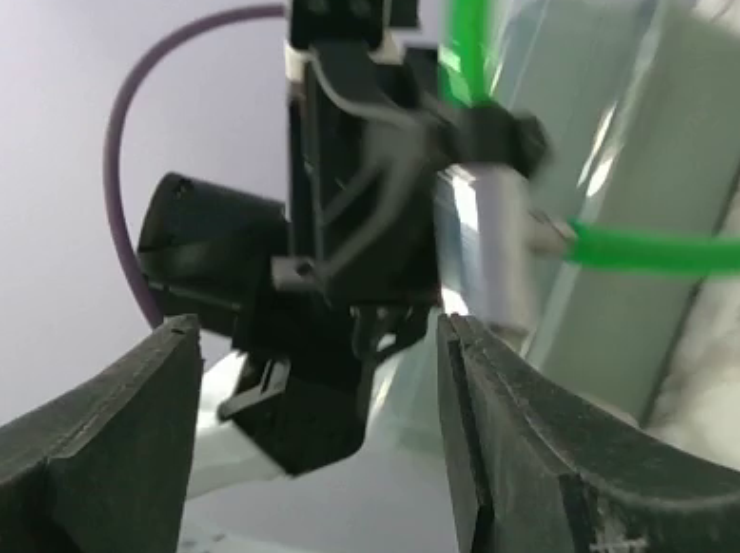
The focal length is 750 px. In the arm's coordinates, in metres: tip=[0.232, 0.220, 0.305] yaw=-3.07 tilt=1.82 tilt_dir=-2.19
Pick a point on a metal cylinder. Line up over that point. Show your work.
Metal cylinder: pixel (480, 196)
Spot straight below the gripper: right of the picture
Error right in the picture ≈ 0.035 m, ignoring height (the point only appears left of the landing spot because of the viewpoint)
Error up in the picture ≈ 0.034 m
Picture right, in the arm's axes = (cos(yaw), sin(yaw)) = (cos(-3.07), sin(-3.07)) = (-0.997, -0.072)
Picture up, in the arm's axes = (-sin(yaw), cos(yaw)) = (0.072, -0.997)
Move = error right × picture right + error up × picture up = 0.035 × (-0.997, -0.072) + 0.034 × (0.072, -0.997) = (-0.032, -0.036) m
Goal = tip + move = (0.232, 0.220) + (-0.032, -0.036) = (0.200, 0.184) m
Length of the move = √((-0.032)² + (-0.036)²) = 0.048 m
Lined up before moving (within 0.02 m)? 0.048 ≥ 0.02, so no
